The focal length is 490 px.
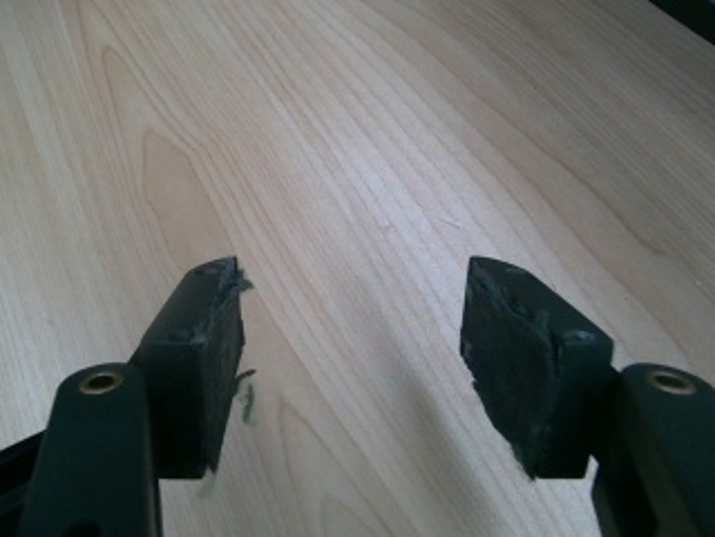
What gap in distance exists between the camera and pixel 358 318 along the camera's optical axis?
16.2 cm

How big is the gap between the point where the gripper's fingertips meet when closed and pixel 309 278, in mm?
57

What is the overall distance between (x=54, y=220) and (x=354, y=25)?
0.15 meters

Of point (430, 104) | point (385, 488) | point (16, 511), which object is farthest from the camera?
point (430, 104)

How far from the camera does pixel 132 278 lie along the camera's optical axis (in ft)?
0.57

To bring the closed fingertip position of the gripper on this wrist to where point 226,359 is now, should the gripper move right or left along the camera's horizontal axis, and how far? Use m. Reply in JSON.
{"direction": "left", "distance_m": 0.022}

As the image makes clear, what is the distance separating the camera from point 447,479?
142 millimetres

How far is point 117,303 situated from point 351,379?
0.09m

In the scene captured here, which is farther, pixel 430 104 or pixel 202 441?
pixel 430 104

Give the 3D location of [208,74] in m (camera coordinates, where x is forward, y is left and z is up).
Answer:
(0.206, 0.065, 0.084)

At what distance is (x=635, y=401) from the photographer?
6.8 centimetres

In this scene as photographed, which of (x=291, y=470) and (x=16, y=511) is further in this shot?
(x=291, y=470)

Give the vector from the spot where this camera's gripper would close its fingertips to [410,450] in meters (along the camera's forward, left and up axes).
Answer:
(0.033, -0.017, -0.046)

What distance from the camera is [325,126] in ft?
0.62

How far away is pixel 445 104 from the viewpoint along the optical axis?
0.19m

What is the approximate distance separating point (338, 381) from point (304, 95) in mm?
116

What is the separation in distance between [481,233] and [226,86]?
0.401 feet

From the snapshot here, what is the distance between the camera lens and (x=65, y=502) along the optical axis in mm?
48

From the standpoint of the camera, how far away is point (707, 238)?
0.536 feet

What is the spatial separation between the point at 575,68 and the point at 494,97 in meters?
0.03

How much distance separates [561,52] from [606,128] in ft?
0.12

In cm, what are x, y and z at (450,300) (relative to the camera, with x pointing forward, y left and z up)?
(16.2, -3.0, -1.1)

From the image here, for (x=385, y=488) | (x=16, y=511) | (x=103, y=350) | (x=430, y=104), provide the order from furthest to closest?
(x=430, y=104)
(x=103, y=350)
(x=385, y=488)
(x=16, y=511)

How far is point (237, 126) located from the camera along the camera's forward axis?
0.637 feet

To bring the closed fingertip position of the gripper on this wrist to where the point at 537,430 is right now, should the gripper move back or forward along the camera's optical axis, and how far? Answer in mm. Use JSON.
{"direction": "back", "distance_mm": 33}

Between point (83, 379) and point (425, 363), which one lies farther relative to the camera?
point (425, 363)

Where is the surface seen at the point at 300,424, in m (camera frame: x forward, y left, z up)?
(0.150, 0.018, -0.049)
